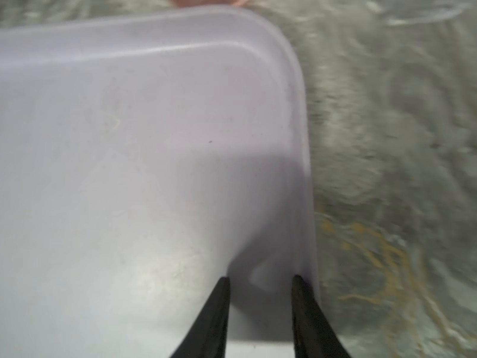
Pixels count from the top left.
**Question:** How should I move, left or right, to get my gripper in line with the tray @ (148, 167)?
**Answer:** To grasp the tray @ (148, 167), the jaws have to slide left.

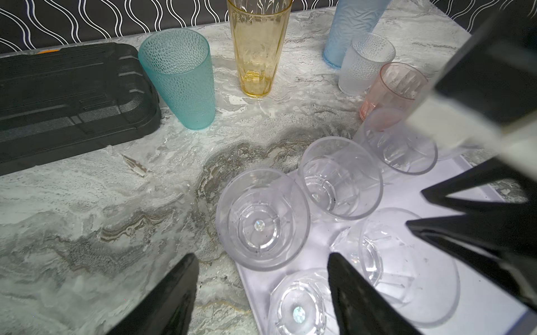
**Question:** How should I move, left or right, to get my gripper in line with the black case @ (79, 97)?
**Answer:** To grasp the black case @ (79, 97), the jaws have to slide left.

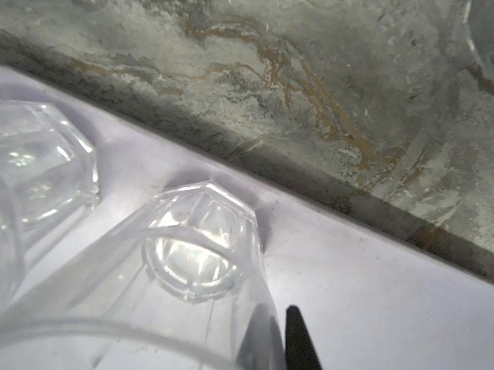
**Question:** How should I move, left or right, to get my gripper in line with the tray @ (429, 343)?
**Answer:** To grasp the tray @ (429, 343), the jaws have to slide right.

